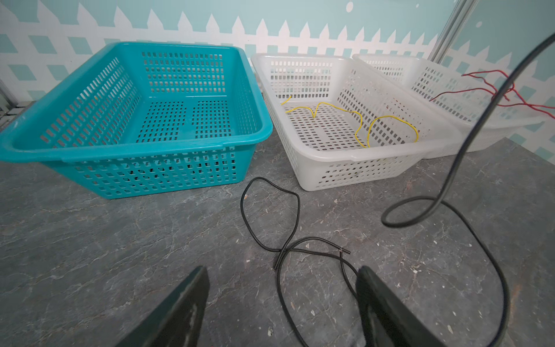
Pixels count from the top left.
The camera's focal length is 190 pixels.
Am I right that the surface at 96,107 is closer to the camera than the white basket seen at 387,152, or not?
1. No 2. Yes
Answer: 1. No
